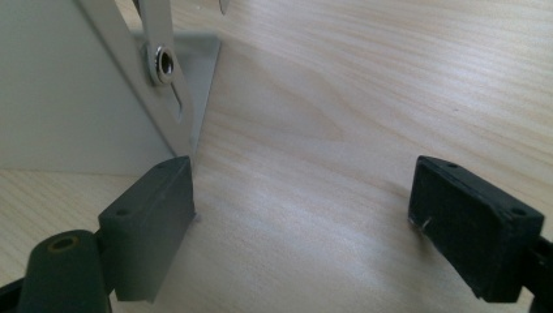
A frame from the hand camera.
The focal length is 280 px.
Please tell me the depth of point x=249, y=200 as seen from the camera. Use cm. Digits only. 10.5
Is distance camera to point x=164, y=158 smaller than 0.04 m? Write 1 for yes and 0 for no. 0
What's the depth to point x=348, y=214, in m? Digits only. 0.102
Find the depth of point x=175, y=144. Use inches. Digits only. 3.1
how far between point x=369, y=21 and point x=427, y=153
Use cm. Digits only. 8.3
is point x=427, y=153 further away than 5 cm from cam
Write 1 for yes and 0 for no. 1
